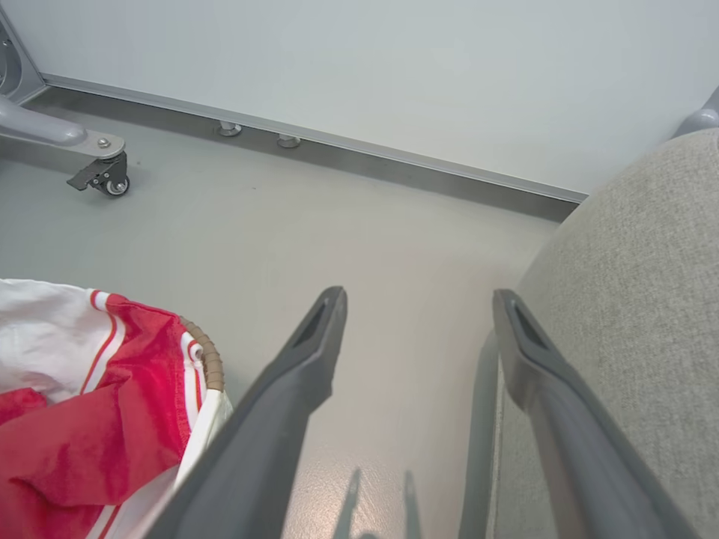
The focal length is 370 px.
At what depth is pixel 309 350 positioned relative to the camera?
0.087 meters

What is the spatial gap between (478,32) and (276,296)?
389mm

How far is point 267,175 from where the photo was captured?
611mm

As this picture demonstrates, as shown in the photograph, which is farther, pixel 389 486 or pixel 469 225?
pixel 469 225

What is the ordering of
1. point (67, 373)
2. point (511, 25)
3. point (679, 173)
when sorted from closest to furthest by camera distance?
1. point (679, 173)
2. point (67, 373)
3. point (511, 25)

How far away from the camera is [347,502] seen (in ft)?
1.149

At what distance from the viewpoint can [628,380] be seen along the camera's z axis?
14.5cm

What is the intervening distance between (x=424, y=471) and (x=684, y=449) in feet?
0.958

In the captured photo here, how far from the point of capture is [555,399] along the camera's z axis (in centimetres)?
6.8

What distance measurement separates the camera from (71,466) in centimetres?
23.9

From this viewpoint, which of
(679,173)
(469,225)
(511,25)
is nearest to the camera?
(679,173)

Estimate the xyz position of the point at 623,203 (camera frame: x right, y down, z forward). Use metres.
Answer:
(0.156, -0.039, 0.198)

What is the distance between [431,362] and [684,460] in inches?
12.72

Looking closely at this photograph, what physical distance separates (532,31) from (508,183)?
0.205 meters

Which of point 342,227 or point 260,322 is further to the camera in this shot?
point 342,227

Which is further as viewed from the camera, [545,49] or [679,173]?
[545,49]

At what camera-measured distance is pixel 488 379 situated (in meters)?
0.419

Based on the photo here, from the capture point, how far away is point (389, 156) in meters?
0.550

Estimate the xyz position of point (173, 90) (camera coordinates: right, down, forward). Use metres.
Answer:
(-0.275, -0.266, 0.574)

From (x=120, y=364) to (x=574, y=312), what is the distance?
300 millimetres

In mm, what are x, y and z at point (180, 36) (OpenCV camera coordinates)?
(-232, -305, 499)

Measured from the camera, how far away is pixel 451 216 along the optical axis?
1.871 feet

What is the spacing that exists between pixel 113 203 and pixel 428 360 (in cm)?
50.1
